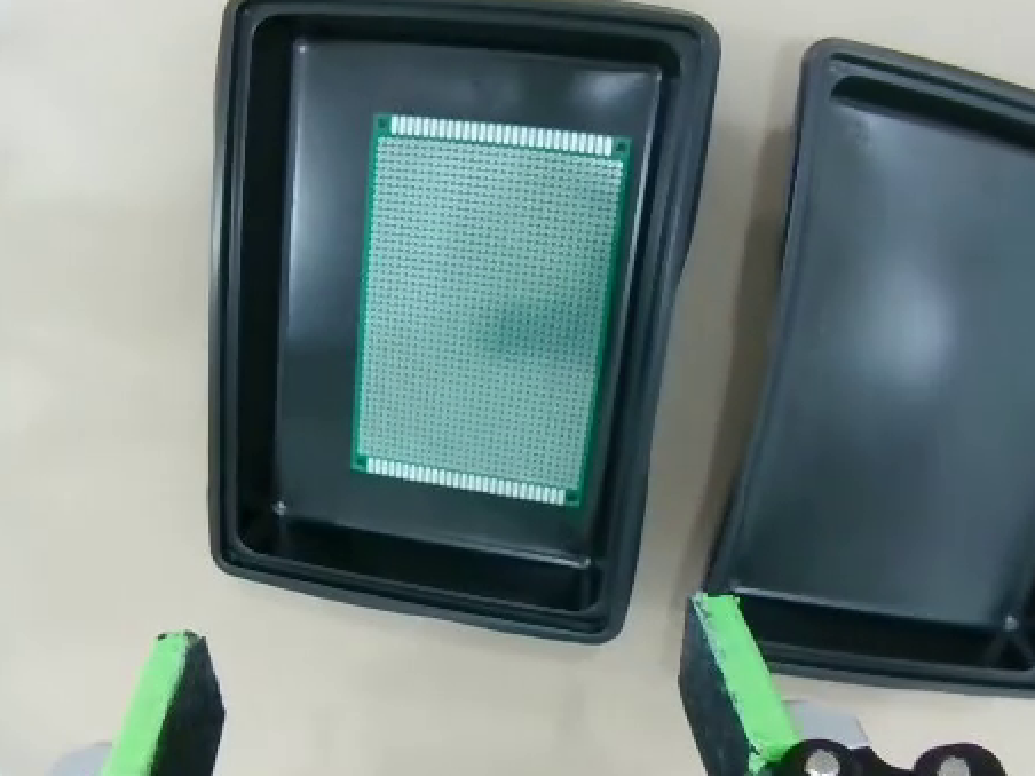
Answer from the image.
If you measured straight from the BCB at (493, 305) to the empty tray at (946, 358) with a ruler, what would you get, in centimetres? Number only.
14.6

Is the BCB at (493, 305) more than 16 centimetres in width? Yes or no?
No.

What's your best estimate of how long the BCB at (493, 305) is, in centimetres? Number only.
11.8

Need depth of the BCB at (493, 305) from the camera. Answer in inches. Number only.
10.1

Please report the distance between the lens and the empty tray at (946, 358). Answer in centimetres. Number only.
23.6

